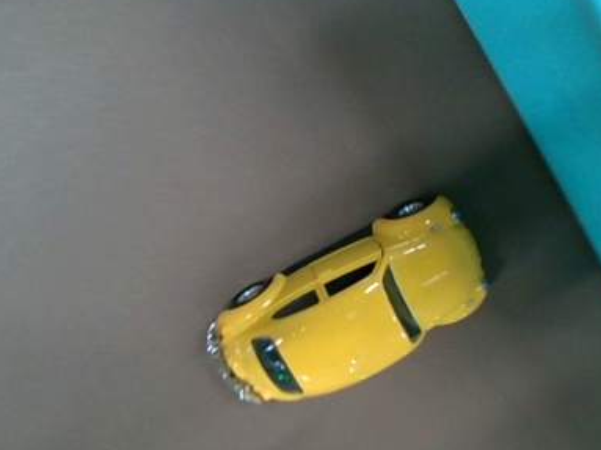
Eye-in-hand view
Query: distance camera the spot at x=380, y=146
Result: 0.231 m
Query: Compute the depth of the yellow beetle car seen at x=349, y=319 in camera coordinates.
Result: 0.209 m
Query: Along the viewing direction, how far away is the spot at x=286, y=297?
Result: 0.219 m
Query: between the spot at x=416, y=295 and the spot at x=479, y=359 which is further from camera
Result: the spot at x=479, y=359
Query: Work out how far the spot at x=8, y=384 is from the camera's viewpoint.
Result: 0.238 m
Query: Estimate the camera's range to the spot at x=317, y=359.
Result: 0.212 m
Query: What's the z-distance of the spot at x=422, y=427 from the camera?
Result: 0.262 m
